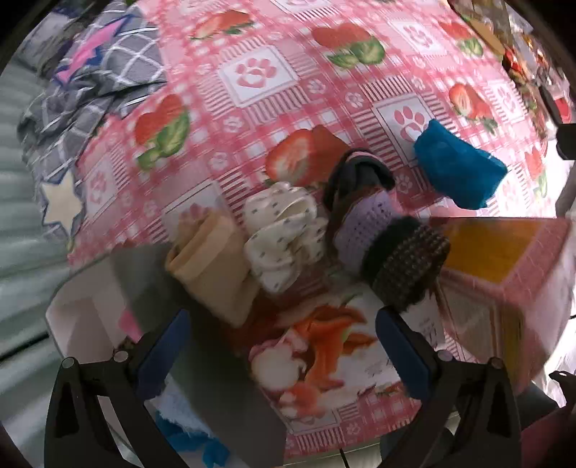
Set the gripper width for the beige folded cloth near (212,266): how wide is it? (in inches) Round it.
2in.
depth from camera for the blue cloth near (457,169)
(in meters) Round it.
0.12m.
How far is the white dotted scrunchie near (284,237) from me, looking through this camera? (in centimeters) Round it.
13cm.
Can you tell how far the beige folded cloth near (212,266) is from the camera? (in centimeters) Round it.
13cm.
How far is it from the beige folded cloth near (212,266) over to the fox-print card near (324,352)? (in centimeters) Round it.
9cm.
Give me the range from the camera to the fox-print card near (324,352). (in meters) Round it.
0.13m.
